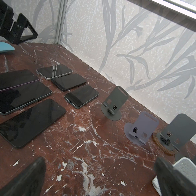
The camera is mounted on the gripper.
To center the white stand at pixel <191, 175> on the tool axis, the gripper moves 206 mm right and 160 mm down.
